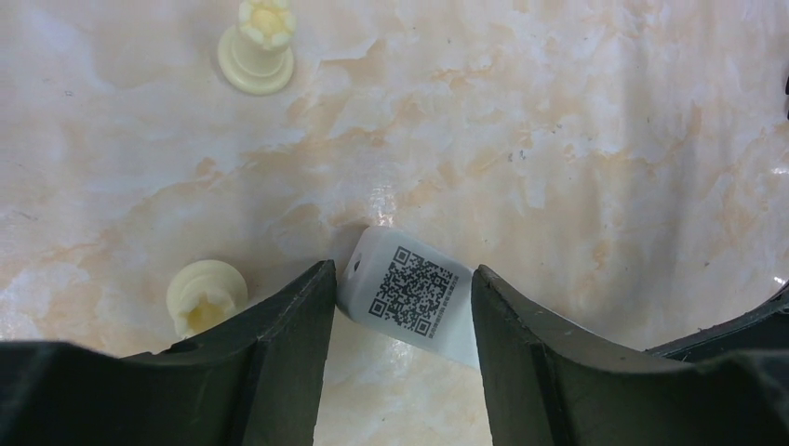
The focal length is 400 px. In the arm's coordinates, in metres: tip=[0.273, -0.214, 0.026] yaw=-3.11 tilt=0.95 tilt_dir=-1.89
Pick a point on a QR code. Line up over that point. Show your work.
QR code: at (418, 285)
Going straight down, the gripper lands at: (401, 275)
Error right in the picture ~ 0.004 m
Error up in the picture ~ -0.003 m
Picture right, in the arm's axes = (cos(yaw), sin(yaw)) = (cos(-3.11), sin(-3.11)) = (-1.000, -0.032)
Picture up, in the arm's axes = (-sin(yaw), cos(yaw)) = (0.032, -1.000)
Move = error right * picture right + error up * picture up = 0.004 * (-1.000, -0.032) + (-0.003) * (0.032, -1.000) = (-0.004, 0.003) m
Target = tip + move = (0.273, -0.214) + (-0.004, 0.003) = (0.269, -0.211) m
Length of the move = sqrt((-0.004)**2 + 0.003**2) = 0.005 m
Lined up to begin with (within 0.02 m)? 0.005 < 0.02, so yes
